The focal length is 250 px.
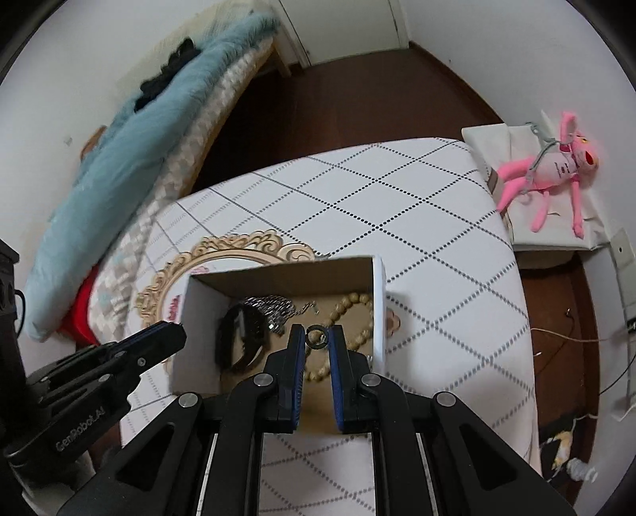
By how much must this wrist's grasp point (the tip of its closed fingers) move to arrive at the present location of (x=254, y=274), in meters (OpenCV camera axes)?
(-0.053, -0.033, 0.074)

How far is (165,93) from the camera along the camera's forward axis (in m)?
0.535

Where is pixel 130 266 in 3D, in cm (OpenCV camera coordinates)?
(-38.8, -0.7, 40.6)

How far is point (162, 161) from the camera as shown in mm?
492

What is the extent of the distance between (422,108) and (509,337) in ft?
3.967

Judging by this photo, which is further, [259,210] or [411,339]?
[259,210]

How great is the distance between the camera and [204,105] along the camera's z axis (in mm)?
632

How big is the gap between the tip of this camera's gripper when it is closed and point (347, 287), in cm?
9.2

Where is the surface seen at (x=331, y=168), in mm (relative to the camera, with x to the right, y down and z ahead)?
(21, -134, 307)

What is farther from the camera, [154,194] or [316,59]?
[316,59]

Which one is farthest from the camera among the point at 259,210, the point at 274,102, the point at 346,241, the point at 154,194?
the point at 274,102

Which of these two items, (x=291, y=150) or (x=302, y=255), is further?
(x=291, y=150)

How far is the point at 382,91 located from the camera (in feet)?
3.529

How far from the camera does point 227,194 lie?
0.361 metres

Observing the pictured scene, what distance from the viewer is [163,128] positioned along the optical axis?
453 mm

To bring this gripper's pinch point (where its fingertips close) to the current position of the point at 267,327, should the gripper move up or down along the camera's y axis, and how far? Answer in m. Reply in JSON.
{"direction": "down", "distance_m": 0.022}

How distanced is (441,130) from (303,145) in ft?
2.121

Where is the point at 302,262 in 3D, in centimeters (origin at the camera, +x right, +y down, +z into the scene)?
(-1.0, -0.5, 17.9)

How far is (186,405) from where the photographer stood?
6.2 cm

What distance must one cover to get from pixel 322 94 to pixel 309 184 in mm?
1346

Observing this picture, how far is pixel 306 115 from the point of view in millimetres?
1172

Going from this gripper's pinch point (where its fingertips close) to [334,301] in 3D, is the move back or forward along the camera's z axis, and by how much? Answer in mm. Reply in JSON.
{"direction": "forward", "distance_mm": 103}

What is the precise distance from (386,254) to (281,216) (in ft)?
0.459

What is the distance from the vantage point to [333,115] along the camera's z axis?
3.588 feet

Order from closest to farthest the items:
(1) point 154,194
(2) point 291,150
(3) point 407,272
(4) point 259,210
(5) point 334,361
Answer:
(5) point 334,361
(3) point 407,272
(4) point 259,210
(1) point 154,194
(2) point 291,150

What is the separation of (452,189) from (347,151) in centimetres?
15.2

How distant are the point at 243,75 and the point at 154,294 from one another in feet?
3.498
